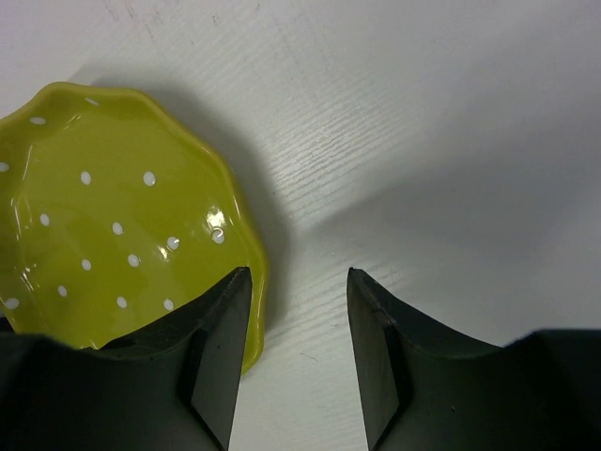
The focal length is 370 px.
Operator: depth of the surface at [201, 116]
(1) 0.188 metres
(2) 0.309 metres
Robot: 1
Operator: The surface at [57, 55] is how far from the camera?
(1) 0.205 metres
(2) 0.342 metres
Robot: 1
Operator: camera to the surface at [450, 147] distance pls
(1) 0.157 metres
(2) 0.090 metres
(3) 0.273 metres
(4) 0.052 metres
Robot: 1
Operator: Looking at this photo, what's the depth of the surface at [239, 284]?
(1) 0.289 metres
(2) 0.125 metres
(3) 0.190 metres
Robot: 2
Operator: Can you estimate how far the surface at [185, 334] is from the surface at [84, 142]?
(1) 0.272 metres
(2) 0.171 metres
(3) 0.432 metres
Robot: 2
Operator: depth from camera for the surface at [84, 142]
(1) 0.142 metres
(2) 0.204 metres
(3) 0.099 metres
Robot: 2
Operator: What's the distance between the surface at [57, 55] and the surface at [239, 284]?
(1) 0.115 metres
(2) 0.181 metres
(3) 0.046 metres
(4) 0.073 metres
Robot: 2
